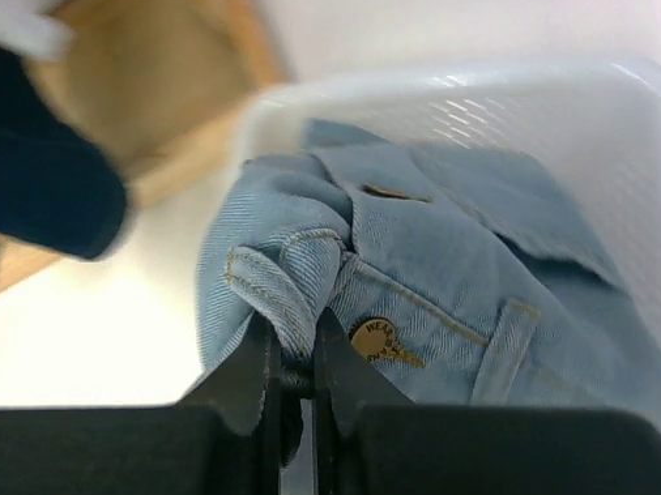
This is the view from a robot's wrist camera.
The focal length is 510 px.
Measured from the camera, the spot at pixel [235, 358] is 100 mm away.
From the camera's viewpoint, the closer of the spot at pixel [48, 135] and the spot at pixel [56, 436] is the spot at pixel [56, 436].
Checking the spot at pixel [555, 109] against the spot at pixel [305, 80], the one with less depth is the spot at pixel [555, 109].
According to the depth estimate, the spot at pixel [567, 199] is 324 mm from the camera.
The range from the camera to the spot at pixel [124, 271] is 476 mm.
